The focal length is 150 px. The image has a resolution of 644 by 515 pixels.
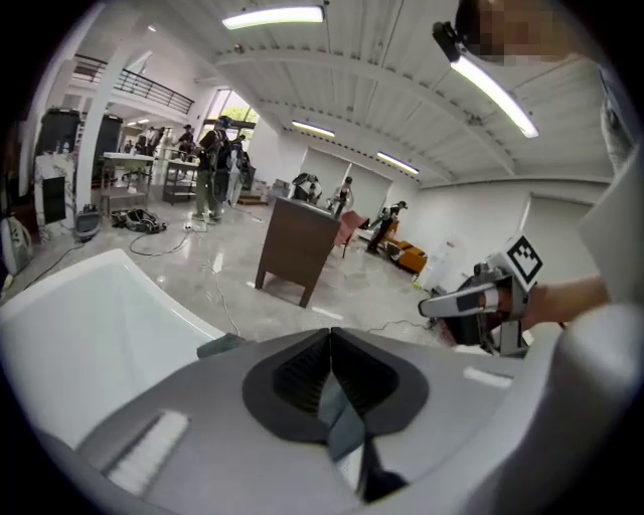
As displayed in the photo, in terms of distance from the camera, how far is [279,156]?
4552 millimetres

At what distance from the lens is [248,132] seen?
4.403 m

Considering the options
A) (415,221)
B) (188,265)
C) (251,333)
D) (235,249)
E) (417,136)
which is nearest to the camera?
(251,333)

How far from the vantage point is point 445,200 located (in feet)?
10.821

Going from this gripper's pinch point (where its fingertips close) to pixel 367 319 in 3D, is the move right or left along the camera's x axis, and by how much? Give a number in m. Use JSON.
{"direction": "right", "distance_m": 0.388}

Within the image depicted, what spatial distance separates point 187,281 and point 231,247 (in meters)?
0.731

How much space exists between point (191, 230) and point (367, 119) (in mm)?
3753

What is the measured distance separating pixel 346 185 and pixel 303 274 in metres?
2.562

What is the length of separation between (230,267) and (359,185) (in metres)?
5.002

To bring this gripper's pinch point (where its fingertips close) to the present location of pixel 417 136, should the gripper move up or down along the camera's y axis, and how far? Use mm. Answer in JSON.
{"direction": "up", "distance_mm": 2511}

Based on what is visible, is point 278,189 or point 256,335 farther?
point 278,189

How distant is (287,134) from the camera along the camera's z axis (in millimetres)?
4296

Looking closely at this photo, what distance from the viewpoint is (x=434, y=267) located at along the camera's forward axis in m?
2.650

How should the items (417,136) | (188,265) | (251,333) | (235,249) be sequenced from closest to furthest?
(251,333)
(188,265)
(235,249)
(417,136)

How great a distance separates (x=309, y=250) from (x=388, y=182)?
16.910ft

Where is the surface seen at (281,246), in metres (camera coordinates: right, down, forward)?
(-0.312, -0.067, 1.035)

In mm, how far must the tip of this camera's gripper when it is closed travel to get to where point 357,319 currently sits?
1317

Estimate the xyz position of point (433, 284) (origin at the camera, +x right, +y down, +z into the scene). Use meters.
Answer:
(2.199, 0.569, 2.710)

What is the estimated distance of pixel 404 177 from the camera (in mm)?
4669

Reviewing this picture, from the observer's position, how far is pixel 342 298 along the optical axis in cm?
152.4

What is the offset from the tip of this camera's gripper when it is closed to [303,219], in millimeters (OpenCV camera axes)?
(-154, -293, 853)

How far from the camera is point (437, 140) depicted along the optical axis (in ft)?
6.850

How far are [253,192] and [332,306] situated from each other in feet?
16.237

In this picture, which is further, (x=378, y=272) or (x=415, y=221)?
(x=415, y=221)

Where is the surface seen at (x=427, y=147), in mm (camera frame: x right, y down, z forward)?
(2197, -2376, 2503)

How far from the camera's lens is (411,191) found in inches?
188.14

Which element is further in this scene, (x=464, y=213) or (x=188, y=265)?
(x=464, y=213)
